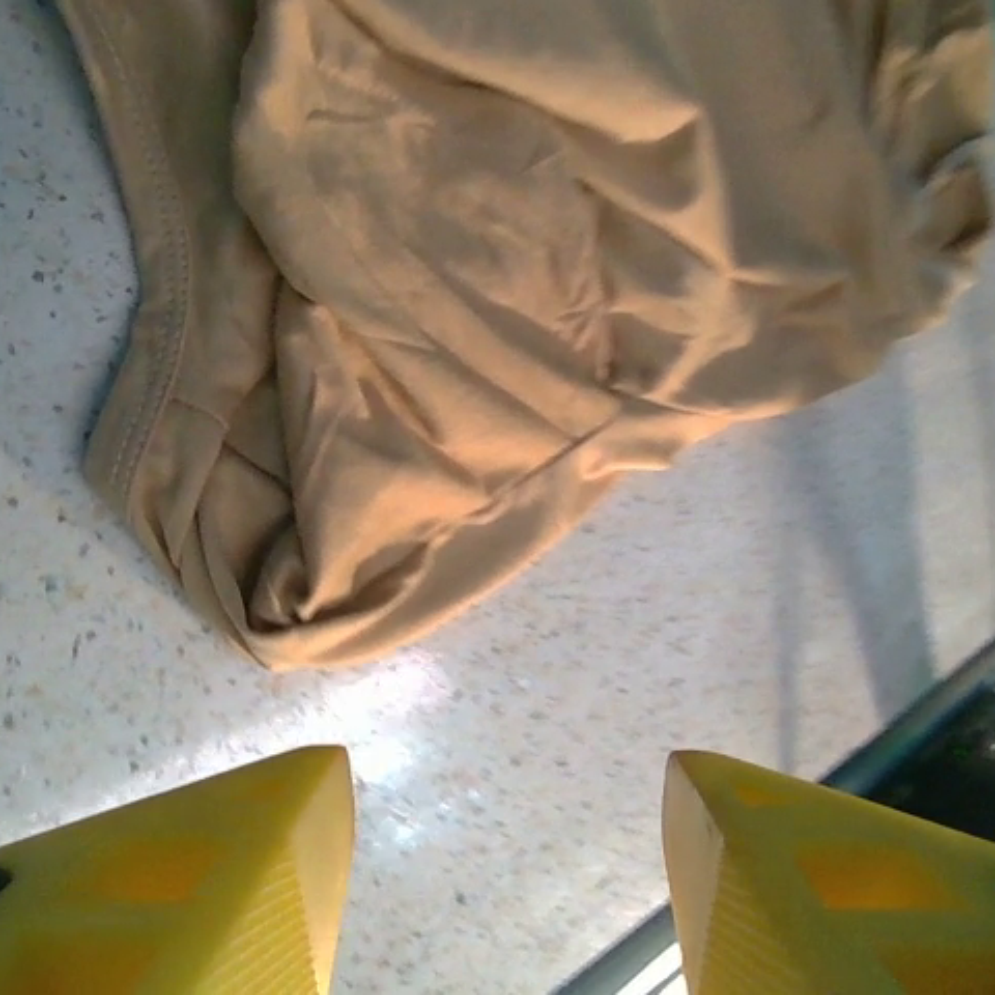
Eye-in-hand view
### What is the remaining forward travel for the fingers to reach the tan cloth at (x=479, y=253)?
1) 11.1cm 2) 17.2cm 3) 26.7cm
2

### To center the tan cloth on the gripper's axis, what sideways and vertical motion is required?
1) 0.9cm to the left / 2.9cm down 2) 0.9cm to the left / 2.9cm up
2

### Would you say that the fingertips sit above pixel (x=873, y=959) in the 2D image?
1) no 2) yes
2

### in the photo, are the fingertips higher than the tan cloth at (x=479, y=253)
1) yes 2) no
2

